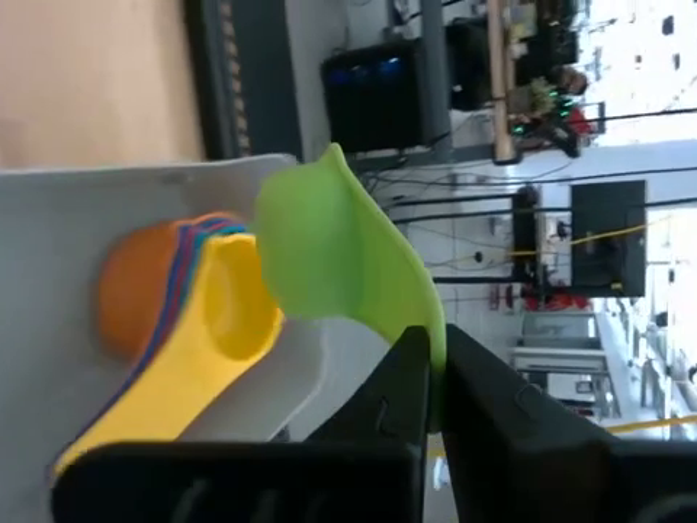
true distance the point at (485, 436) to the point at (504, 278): 281 cm
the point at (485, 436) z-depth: 6 cm
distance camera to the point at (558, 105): 233 cm
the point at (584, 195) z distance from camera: 232 cm
